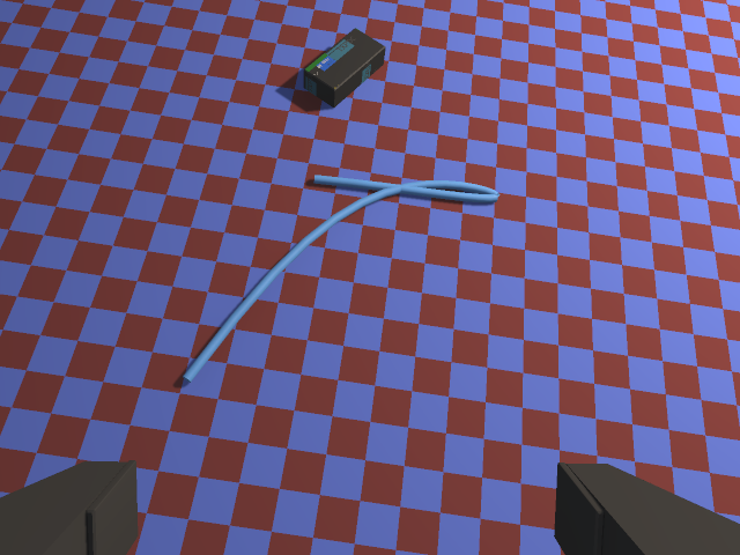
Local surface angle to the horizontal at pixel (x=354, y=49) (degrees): 0
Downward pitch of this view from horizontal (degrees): 61
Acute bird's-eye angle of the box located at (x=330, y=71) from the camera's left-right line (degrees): 52
